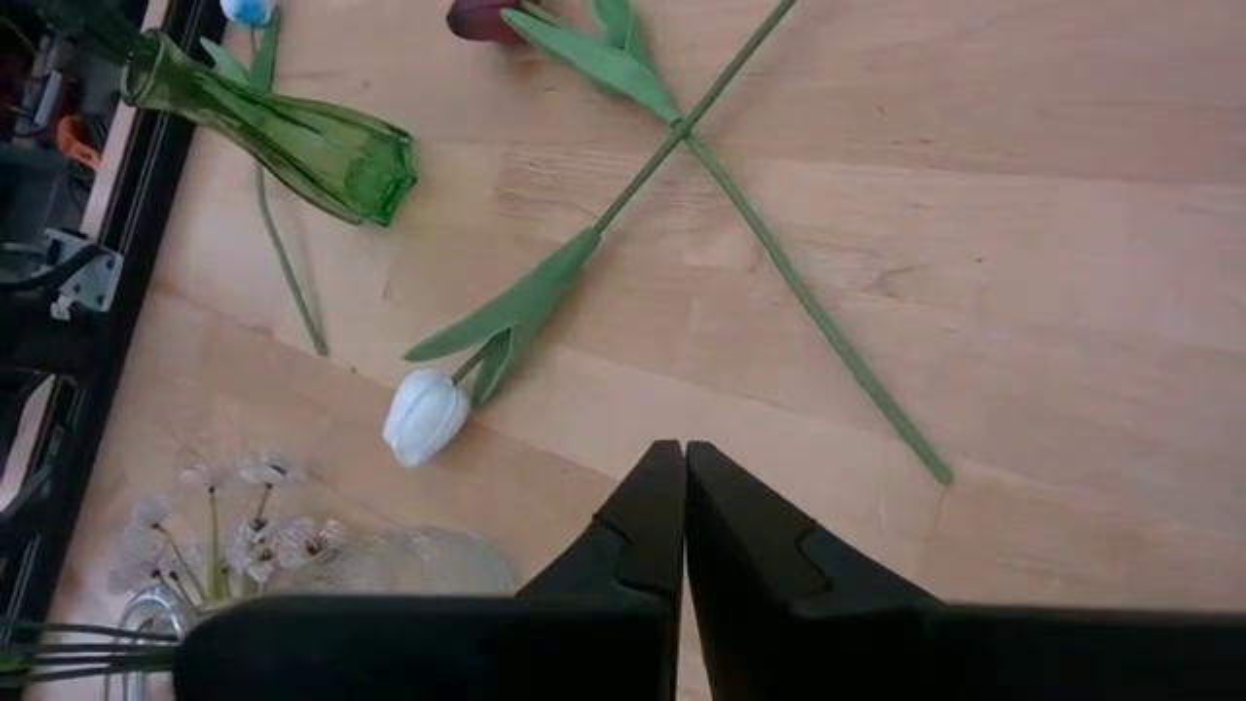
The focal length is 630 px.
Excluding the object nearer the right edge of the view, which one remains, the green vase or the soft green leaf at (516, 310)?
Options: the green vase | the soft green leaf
the green vase
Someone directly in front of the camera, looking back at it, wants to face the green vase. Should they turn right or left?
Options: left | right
right
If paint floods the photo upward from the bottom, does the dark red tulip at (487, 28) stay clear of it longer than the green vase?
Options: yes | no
yes
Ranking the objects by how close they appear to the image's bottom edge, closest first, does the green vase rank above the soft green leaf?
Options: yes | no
no
